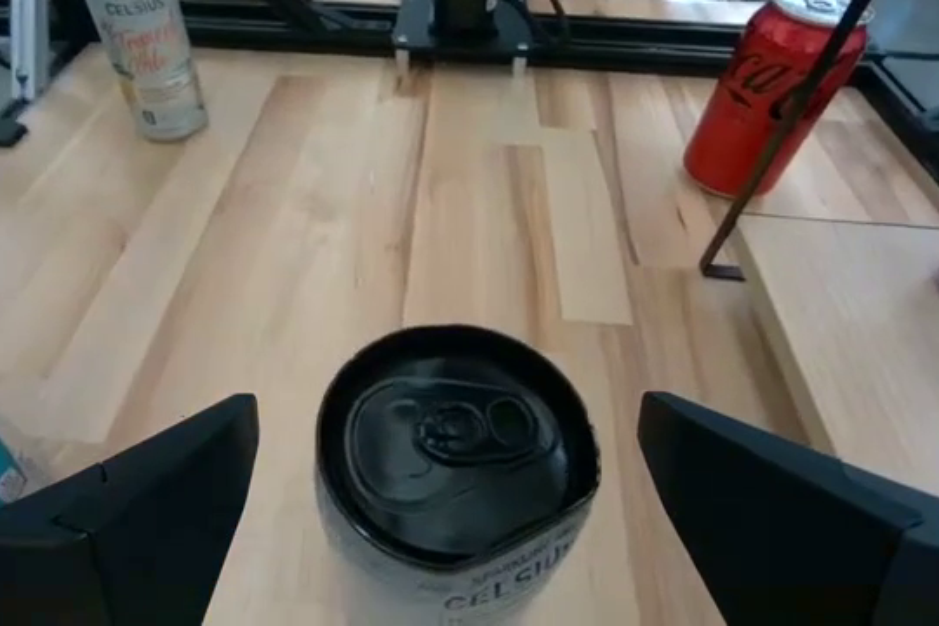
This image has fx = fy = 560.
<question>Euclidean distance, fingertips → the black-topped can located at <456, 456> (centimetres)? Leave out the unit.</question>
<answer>0.8</answer>
